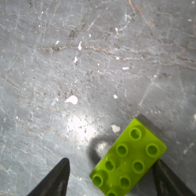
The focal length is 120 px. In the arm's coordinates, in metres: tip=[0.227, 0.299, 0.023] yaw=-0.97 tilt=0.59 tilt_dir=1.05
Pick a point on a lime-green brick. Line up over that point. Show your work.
Lime-green brick: pixel (128, 160)
Where the gripper would land: (110, 163)
Offset right in the picture ≈ 0.014 m
Offset up in the picture ≈ 0.004 m
Picture right, in the arm's axes = (cos(yaw), sin(yaw)) = (cos(-0.97), sin(-0.97)) = (0.565, -0.825)
Picture up, in the arm's axes = (-sin(yaw), cos(yaw)) = (0.825, 0.565)
Move = offset right · picture right + offset up · picture up = 0.014 · (0.565, -0.825) + 0.004 · (0.825, 0.565) = (0.011, -0.009) m
Goal = tip + move = (0.227, 0.299) + (0.011, -0.009) = (0.238, 0.290) m
Length of the move = √(0.011² + (-0.009)²) = 0.014 m
Lined up before moving (within 0.02 m)? 0.014 < 0.02, so yes
